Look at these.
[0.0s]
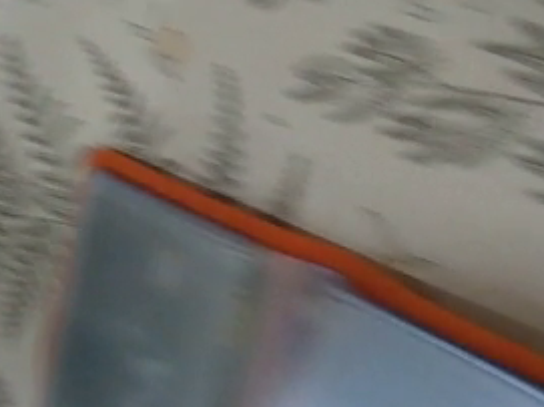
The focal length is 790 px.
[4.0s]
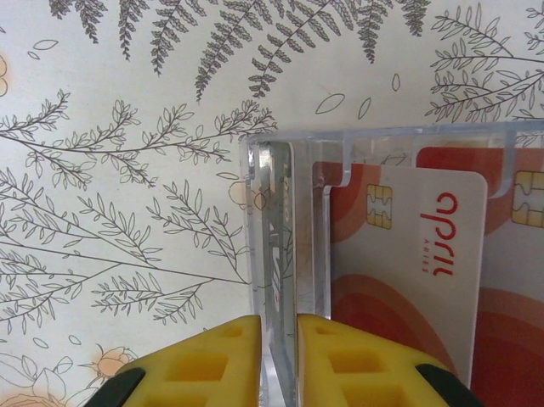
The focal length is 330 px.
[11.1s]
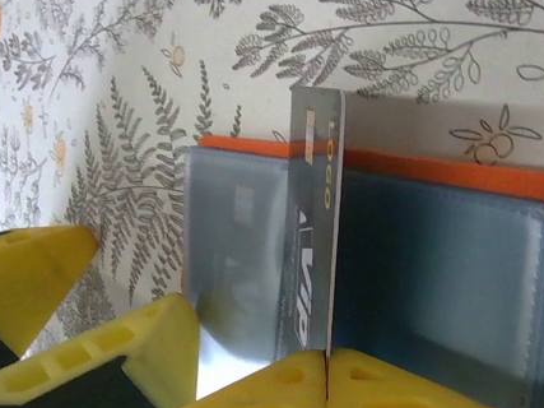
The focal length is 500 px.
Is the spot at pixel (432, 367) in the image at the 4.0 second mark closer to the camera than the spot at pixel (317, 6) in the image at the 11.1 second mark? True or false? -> true
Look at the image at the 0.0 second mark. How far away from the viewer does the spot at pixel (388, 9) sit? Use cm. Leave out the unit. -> 16.1
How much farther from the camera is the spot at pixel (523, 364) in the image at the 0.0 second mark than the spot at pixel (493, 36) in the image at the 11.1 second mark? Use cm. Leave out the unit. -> 5.4
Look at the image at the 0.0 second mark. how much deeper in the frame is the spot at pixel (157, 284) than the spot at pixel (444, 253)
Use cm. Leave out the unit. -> 3.3
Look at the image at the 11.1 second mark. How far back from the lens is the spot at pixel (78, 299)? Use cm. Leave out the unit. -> 27.2
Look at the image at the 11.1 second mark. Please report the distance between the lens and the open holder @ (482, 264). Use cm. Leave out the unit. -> 7.8
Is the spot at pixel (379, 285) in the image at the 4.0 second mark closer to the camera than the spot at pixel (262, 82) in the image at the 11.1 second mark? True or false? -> true
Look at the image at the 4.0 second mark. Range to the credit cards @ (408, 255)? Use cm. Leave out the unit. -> 8.1
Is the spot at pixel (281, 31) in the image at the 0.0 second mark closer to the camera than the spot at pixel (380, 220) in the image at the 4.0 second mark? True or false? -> false
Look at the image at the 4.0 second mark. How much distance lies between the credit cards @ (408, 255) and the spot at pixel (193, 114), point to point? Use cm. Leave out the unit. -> 9.3
